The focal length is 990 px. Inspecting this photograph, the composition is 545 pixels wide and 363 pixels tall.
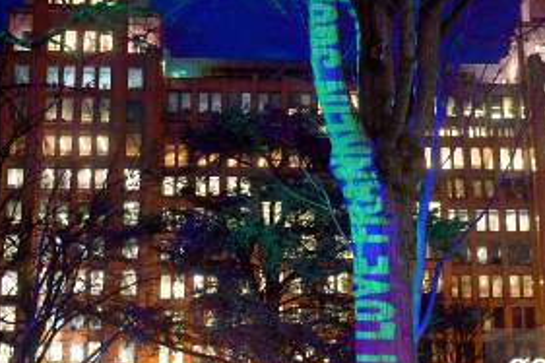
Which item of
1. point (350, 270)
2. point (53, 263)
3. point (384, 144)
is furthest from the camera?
point (350, 270)

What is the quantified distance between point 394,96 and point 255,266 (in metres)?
23.6

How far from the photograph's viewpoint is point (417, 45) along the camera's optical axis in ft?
42.6

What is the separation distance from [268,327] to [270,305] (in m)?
1.54

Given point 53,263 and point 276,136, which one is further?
point 276,136

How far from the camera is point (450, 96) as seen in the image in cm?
1815

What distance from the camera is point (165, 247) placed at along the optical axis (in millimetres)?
34985

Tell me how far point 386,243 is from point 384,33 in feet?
8.49

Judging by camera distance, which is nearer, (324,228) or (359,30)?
(359,30)

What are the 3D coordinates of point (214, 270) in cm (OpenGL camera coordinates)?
(-202, -314, -3497)

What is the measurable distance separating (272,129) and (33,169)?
793cm

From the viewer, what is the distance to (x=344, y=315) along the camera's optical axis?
35172 mm

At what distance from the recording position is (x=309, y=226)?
3360 centimetres

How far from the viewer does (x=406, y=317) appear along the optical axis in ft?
38.9

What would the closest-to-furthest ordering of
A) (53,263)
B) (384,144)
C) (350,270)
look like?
(384,144), (53,263), (350,270)

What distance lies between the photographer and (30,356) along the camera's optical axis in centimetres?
3007

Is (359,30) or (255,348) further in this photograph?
(255,348)

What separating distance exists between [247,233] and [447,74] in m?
15.8

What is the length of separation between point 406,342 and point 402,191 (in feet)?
6.13

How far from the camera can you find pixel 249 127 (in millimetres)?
33967

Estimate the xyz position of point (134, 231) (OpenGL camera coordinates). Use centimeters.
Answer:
(-428, -160, -3156)

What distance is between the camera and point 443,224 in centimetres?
3189

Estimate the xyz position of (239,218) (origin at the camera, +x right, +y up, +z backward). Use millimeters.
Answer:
(-1114, -1272, -34250)
